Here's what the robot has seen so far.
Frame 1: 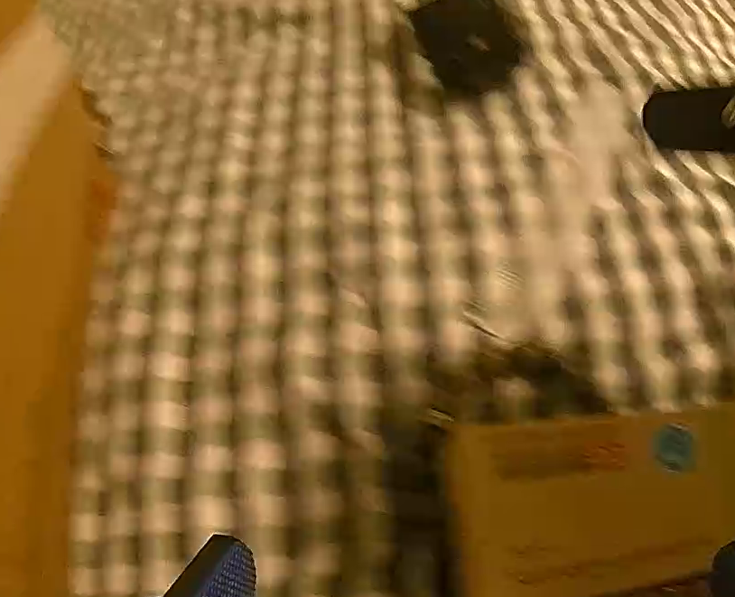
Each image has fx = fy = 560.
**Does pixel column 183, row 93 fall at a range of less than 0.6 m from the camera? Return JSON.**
{"estimate": true}

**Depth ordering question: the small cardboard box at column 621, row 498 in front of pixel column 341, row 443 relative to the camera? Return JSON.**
{"estimate": true}

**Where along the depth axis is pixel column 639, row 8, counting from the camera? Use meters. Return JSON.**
{"estimate_m": 0.316}

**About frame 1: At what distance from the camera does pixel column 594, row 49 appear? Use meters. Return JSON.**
{"estimate_m": 0.286}

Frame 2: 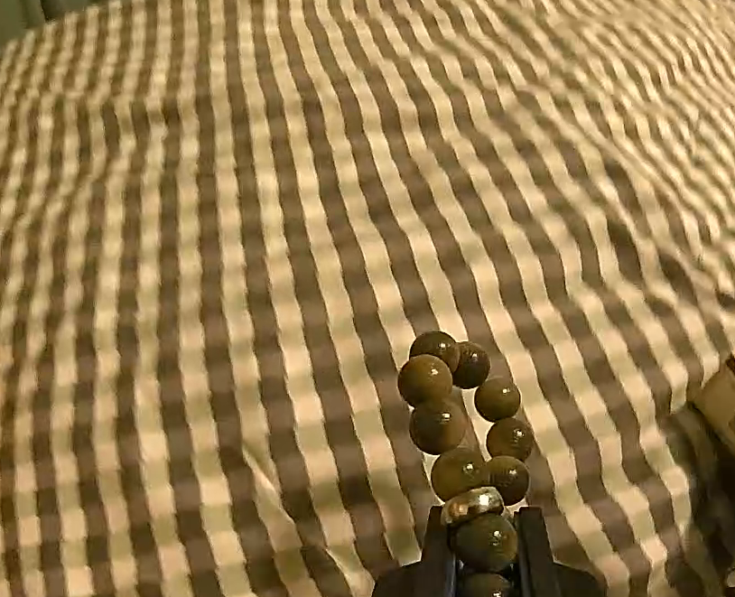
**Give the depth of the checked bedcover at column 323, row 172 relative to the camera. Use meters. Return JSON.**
{"estimate_m": 0.256}

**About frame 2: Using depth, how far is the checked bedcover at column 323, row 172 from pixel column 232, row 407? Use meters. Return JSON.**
{"estimate_m": 0.120}

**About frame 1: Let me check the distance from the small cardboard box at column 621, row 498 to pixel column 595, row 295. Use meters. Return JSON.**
{"estimate_m": 0.094}

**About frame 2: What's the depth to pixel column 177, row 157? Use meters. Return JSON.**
{"estimate_m": 0.268}

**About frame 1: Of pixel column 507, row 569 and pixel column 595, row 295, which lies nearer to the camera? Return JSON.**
{"estimate": "pixel column 507, row 569"}

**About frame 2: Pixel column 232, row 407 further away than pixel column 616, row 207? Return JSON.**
{"estimate": false}

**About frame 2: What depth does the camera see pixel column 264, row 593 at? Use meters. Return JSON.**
{"estimate_m": 0.147}

